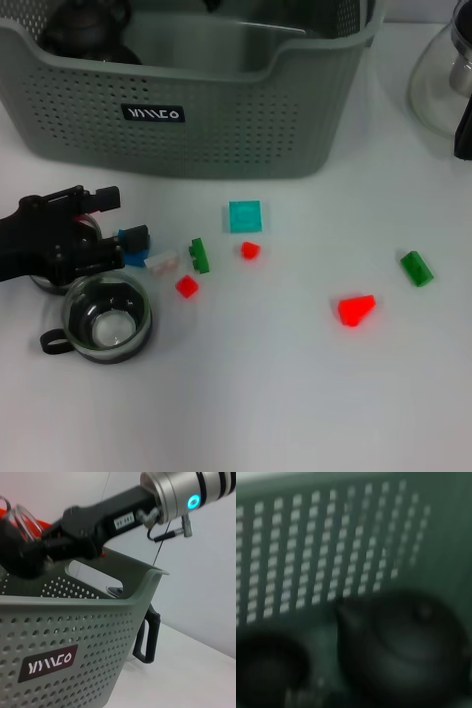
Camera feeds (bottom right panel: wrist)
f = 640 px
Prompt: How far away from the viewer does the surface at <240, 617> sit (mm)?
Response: Roughly 378 mm

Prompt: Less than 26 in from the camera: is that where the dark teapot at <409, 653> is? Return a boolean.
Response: True

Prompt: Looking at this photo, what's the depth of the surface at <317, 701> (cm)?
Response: Roughly 30.4 cm

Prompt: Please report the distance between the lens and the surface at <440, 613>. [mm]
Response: Roughly 392 mm

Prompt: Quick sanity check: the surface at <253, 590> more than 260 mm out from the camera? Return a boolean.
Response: True

